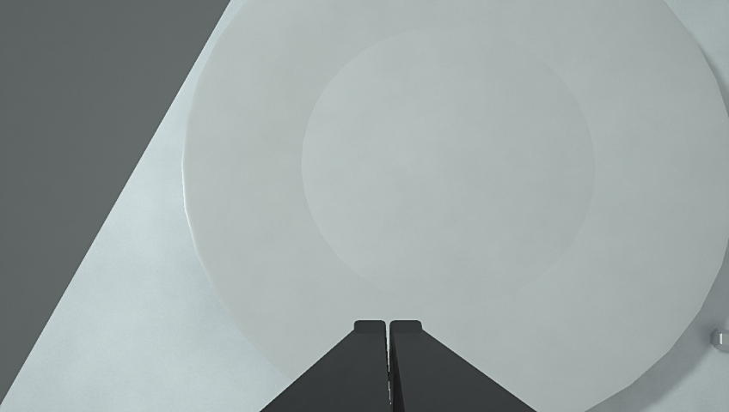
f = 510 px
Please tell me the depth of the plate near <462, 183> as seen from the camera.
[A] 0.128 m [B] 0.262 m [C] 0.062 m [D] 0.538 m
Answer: [B]
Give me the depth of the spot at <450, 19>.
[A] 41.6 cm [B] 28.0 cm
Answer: [B]
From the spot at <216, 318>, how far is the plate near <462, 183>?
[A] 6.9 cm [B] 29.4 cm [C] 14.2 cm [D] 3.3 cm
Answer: [C]
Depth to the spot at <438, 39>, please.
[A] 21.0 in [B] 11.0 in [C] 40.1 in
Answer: [B]
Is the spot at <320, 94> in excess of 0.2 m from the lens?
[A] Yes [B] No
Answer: [A]
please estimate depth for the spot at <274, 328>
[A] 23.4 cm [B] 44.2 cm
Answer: [A]
